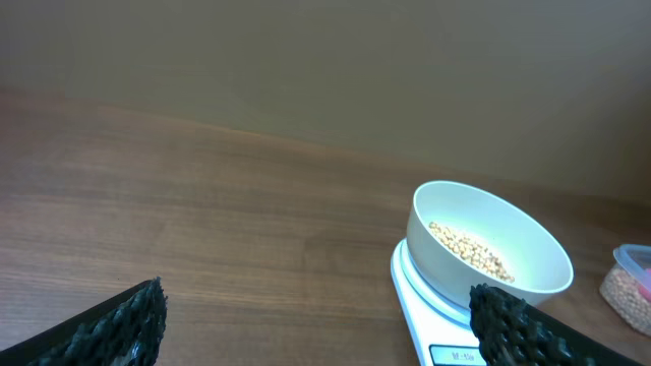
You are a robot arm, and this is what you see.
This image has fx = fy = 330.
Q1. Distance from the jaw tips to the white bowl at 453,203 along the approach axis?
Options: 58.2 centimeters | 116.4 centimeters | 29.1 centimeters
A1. 29.1 centimeters

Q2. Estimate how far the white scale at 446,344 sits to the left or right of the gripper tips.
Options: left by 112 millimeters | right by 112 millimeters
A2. right by 112 millimeters

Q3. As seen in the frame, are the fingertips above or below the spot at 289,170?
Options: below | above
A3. below

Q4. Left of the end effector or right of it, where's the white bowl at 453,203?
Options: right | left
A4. right

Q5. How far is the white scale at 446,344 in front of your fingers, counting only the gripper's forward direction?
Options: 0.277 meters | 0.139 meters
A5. 0.139 meters

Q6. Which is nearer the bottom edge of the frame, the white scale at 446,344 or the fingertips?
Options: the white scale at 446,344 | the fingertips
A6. the white scale at 446,344

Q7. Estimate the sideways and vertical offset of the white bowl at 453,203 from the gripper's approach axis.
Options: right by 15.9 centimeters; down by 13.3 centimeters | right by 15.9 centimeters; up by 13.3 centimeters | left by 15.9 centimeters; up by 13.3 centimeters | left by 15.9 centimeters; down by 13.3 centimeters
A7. right by 15.9 centimeters; down by 13.3 centimeters

